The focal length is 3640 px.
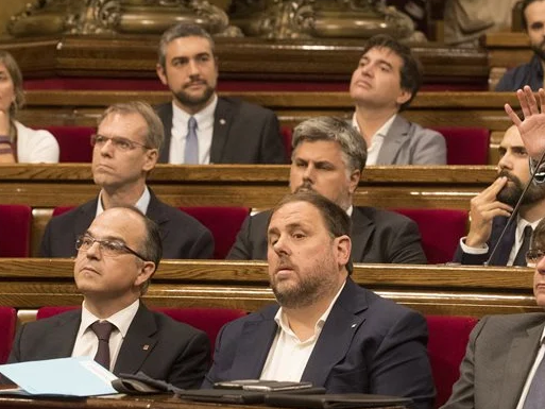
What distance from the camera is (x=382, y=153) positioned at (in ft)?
32.6

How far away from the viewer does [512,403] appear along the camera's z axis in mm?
6161

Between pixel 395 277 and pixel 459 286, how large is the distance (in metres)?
0.23

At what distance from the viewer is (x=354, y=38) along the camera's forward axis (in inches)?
513

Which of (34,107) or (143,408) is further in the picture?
(34,107)

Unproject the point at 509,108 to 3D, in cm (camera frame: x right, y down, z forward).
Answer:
(45, -18, 695)

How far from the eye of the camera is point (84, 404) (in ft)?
18.2

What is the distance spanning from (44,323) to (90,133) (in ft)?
13.6

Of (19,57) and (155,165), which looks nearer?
(155,165)

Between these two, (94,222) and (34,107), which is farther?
(34,107)

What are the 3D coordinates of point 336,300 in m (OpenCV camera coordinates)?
(0.12, 0.18, 6.79)

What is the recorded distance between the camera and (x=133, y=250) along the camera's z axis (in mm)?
7163

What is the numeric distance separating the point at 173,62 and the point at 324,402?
5405 mm

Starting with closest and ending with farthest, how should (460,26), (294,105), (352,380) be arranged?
(352,380) → (294,105) → (460,26)

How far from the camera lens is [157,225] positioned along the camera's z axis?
795 centimetres

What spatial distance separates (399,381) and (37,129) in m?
5.05

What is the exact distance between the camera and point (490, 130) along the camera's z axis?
10.9 meters

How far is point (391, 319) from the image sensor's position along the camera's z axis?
21.6 ft

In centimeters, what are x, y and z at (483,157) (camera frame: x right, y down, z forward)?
(63, -14, 1083)

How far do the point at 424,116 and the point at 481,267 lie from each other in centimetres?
443

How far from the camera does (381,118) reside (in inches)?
398

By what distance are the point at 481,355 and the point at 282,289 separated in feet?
1.96

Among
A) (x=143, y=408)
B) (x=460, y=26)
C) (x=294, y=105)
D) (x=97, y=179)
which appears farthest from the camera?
(x=460, y=26)
